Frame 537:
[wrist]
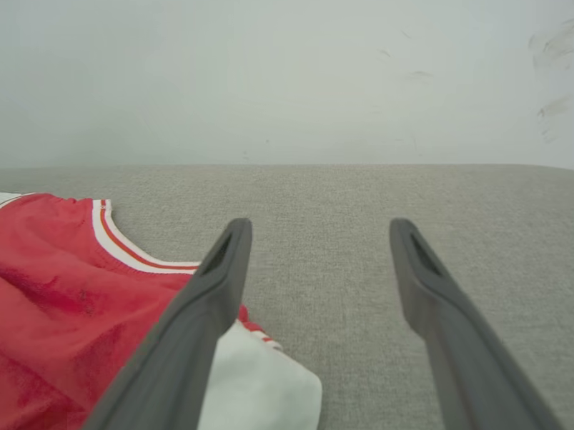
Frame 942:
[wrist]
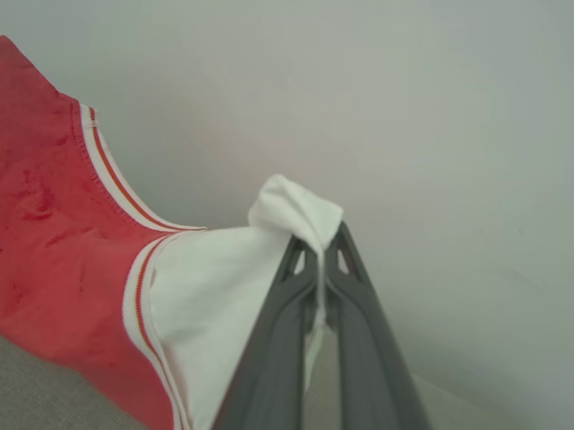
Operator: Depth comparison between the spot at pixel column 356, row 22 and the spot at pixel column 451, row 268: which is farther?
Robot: the spot at pixel column 451, row 268
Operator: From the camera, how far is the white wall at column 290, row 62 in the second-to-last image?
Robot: 19.3 inches
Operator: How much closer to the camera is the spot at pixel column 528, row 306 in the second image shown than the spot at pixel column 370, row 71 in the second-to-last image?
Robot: 4.5 inches
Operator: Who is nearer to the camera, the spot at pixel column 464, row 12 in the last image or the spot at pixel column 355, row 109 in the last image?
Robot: the spot at pixel column 464, row 12 in the last image
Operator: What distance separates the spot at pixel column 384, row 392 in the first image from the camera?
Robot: 6.6 inches
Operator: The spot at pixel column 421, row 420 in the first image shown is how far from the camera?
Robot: 6.2 inches
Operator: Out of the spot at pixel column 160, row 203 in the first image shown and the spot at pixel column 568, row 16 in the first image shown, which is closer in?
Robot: the spot at pixel column 160, row 203 in the first image shown
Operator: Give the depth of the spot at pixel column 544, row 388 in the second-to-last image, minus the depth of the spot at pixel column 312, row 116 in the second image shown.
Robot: -7.8 inches
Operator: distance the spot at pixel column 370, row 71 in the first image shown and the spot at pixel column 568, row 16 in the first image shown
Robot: 10.6 inches
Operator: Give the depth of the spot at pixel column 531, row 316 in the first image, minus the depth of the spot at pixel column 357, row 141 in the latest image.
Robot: -6.2 inches
